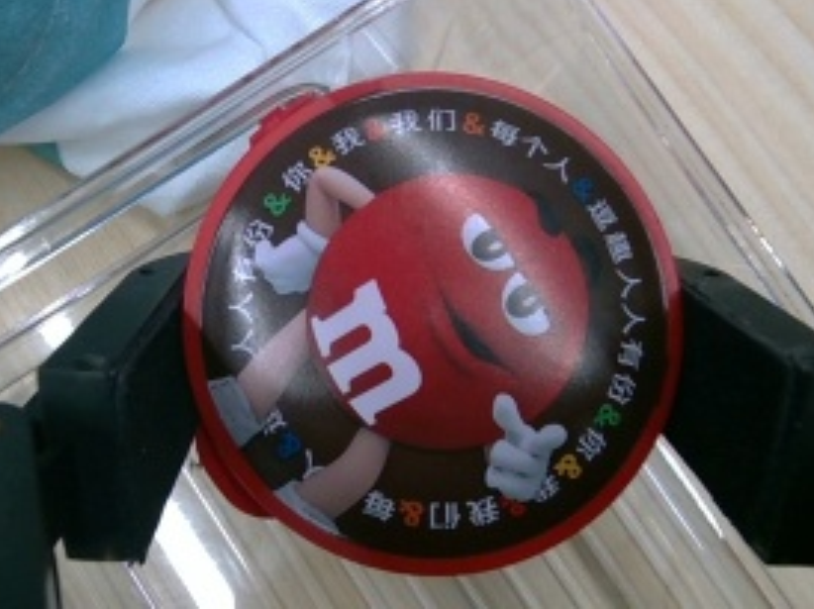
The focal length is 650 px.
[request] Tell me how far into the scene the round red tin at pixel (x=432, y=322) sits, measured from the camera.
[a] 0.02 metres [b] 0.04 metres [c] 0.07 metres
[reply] c
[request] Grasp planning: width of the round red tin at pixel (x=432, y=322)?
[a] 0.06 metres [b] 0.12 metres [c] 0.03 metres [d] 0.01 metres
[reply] a
